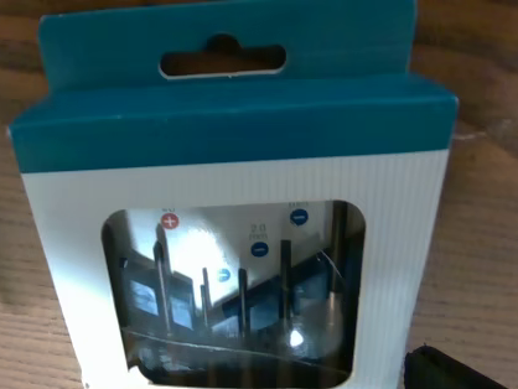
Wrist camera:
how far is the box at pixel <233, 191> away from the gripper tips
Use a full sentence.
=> The box at pixel <233, 191> sits 1.8 in from the gripper's fingertips.
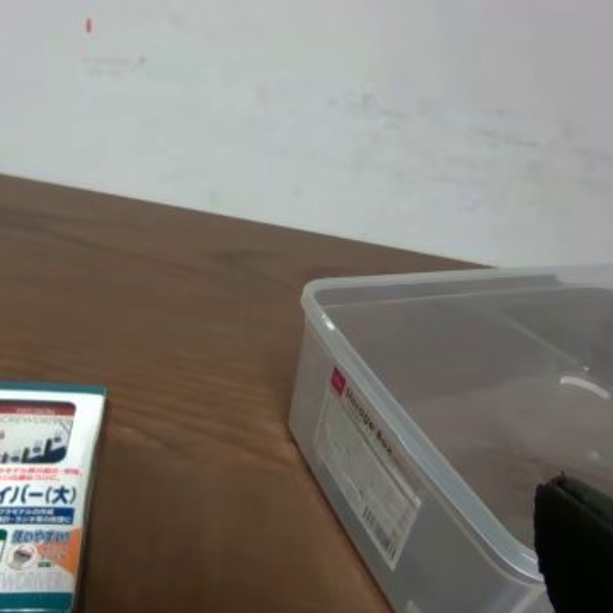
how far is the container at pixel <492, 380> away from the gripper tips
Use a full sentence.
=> The container at pixel <492, 380> sits 14.8 in from the gripper's fingertips.
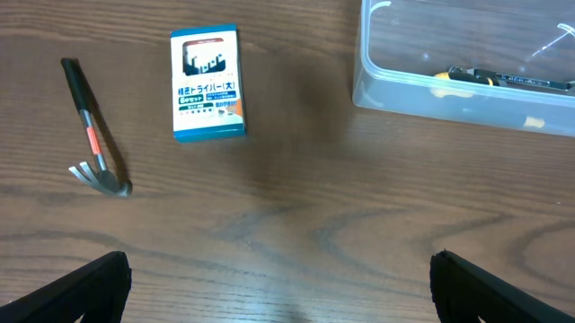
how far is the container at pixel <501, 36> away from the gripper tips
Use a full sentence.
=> The container at pixel <501, 36> sits 16.8 in from the gripper's fingertips.
